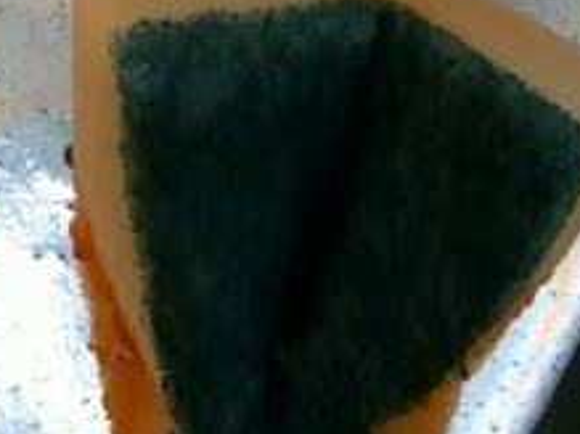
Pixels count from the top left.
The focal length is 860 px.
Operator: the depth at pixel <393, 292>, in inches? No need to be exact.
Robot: The camera is 3 in from pixel <393, 292>.
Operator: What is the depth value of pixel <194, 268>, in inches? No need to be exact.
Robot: The depth is 3 in.
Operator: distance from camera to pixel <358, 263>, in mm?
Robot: Maybe 85 mm.
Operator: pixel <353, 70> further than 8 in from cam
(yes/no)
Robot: no
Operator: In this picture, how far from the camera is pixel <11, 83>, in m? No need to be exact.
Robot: 0.16 m from the camera.
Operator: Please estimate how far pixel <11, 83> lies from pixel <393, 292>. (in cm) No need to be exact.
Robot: About 10 cm apart.
